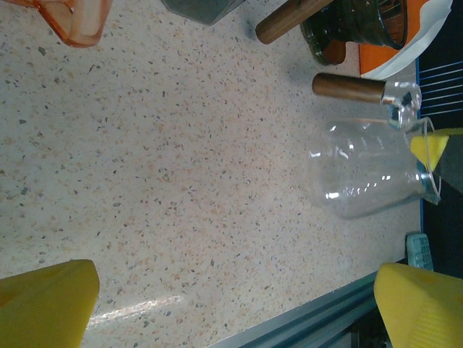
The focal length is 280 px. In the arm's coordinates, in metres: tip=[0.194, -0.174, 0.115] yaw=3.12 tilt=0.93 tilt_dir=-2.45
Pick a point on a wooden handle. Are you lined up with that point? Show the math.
Wooden handle: at (328, 85)
Going straight down, the gripper lands at: (111, 240)
Offset right in the picture ≈ 0.178 m
Offset up in the picture ≈ 0.132 m
Picture right, in the arm's axes = (cos(yaw), sin(yaw)) = (cos(3.12), sin(3.12)) = (-1.000, 0.022)
Picture up, in the arm's axes = (-sin(yaw), cos(yaw)) = (-0.022, -1.000)
Move = offset right × picture right + offset up × picture up = 0.178 × (-1.000, 0.022) + 0.132 × (-0.022, -1.000) = (-0.181, -0.128) m
Target = tip + move = (0.194, -0.174) + (-0.181, -0.128) = (0.013, -0.302) m
Length of the move = √((-0.181)² + (-0.128)²) = 0.222 m
Lined up (within 0.02 m)? 0.222 ≥ 0.02, so no
